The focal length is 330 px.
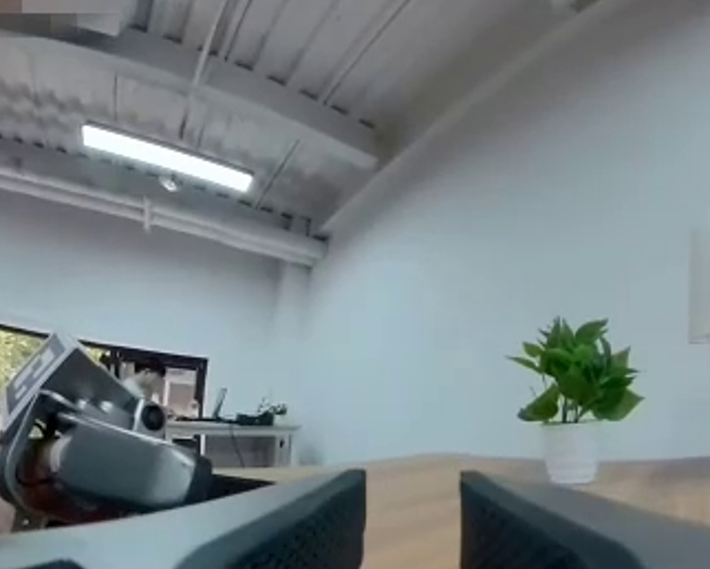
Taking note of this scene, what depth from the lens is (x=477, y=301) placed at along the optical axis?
1524 millimetres

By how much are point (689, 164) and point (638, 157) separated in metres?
0.20

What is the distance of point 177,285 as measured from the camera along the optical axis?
3.12 m

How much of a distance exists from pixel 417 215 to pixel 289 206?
190.0 centimetres

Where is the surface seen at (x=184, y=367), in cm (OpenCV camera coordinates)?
(-162.9, 75.5, 297.9)

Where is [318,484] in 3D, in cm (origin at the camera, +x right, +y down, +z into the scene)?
(-1.2, 6.1, 9.2)

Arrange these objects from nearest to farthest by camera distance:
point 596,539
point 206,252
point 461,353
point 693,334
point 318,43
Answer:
point 596,539
point 693,334
point 461,353
point 318,43
point 206,252

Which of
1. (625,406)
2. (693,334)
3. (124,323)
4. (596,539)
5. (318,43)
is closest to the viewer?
(596,539)

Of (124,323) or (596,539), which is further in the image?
(124,323)

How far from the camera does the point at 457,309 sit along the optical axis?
1622mm

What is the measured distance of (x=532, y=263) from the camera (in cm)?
129.7

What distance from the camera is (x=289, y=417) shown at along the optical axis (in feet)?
9.71

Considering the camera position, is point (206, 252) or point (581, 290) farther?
point (206, 252)

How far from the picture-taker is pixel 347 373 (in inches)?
94.47

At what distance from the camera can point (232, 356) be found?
3.19m

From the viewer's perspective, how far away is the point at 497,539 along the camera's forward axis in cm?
7.4

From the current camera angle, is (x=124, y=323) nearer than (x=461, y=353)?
No

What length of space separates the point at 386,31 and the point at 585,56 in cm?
118.1

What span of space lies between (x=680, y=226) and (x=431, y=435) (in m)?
1.44

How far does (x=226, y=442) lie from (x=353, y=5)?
3380mm

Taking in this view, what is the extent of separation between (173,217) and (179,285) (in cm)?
67.1

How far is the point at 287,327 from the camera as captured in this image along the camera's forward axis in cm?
330.0

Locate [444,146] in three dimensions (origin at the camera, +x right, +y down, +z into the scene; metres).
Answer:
(0.554, -0.894, 2.016)
